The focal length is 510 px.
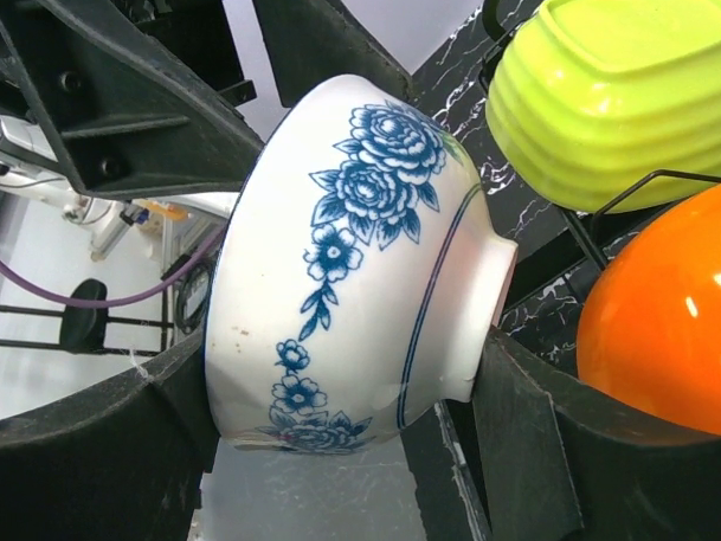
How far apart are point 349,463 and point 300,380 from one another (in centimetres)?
49.3

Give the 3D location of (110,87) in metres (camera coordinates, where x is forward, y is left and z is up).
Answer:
(0.169, 0.082, 0.060)

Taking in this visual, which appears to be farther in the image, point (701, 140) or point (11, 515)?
point (701, 140)

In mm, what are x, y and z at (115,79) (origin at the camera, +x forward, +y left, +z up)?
(166, 78, 61)

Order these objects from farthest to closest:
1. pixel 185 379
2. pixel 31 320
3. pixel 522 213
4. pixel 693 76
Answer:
pixel 31 320, pixel 522 213, pixel 693 76, pixel 185 379

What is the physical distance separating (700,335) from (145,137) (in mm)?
172

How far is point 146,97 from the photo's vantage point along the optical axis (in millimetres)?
163

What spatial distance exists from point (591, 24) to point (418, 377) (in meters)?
0.152

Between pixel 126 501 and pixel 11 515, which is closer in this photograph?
pixel 11 515

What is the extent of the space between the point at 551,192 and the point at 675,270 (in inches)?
2.93

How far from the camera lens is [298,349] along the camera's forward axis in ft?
0.356

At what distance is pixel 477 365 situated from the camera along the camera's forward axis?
12.5cm

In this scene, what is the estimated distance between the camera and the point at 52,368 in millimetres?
2244

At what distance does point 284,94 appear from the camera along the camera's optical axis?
241 mm

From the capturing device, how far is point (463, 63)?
2.166ft

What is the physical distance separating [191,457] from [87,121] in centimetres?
12.6

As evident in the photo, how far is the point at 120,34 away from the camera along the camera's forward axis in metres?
0.151

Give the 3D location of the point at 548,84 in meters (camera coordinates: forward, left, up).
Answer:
(0.186, -0.069, 0.068)

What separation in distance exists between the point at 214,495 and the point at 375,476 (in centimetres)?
32.0

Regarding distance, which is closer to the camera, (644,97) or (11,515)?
(11,515)

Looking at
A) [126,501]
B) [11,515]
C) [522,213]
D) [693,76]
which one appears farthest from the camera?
[522,213]

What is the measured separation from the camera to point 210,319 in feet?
0.364

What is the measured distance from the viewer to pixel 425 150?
0.399ft
